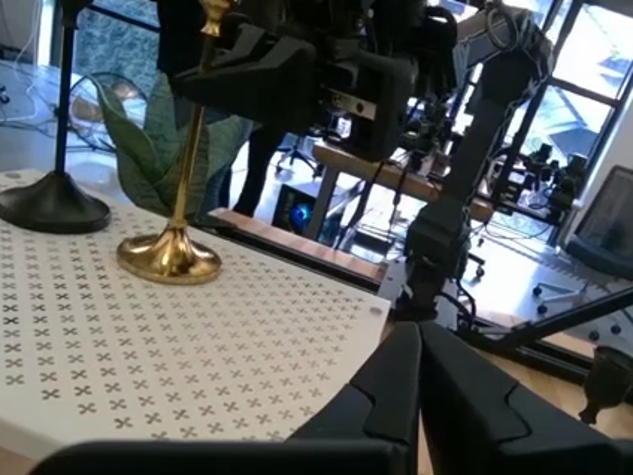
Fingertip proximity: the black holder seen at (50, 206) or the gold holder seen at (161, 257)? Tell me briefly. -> Pretty sure it's the gold holder.
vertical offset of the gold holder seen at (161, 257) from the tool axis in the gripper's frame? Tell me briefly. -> The gripper should go 50 mm down.
